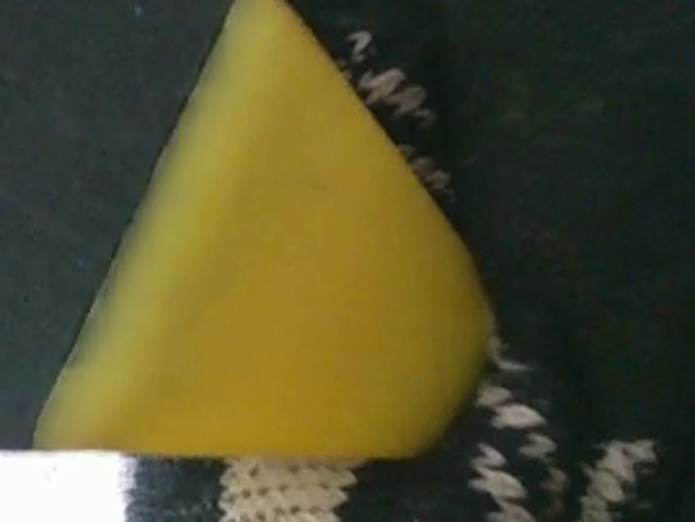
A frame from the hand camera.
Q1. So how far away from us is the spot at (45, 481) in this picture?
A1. Roughly 237 mm

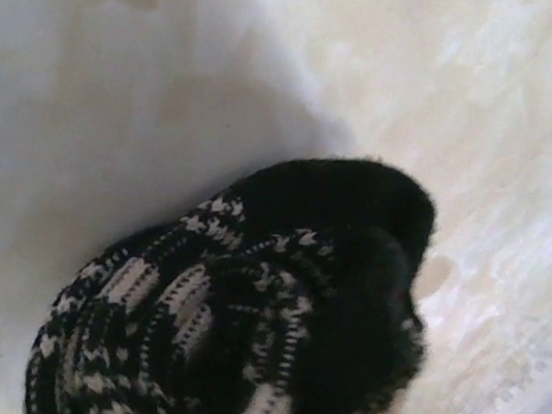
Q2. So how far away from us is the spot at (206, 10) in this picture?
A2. Roughly 78 mm

